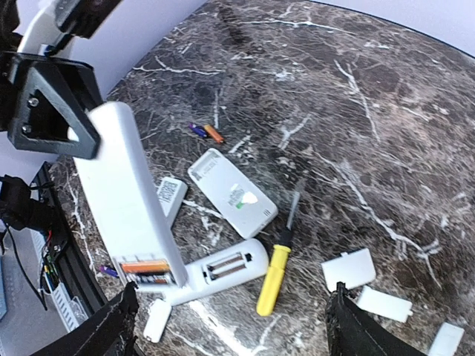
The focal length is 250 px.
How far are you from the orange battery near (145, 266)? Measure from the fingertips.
Looks like 8.7 centimetres.
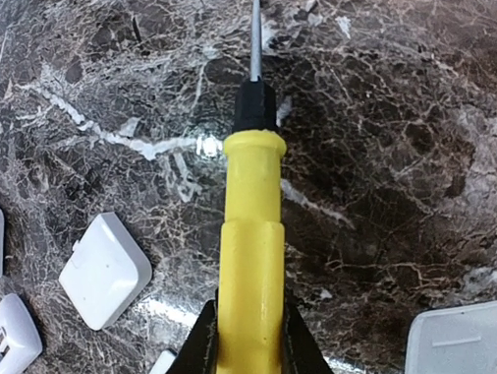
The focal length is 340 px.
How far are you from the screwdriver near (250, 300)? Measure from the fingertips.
Looks like 2.2 centimetres.
